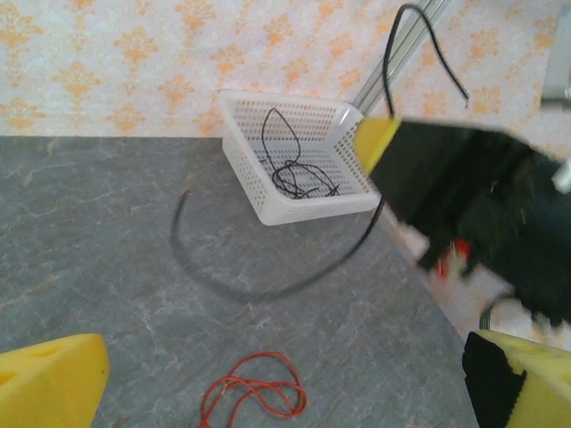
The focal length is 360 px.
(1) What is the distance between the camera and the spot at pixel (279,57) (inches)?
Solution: 24.8 in
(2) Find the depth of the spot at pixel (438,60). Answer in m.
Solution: 0.686 m
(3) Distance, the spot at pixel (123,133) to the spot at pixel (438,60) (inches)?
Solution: 23.0 in
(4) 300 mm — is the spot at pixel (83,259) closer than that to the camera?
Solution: Nope
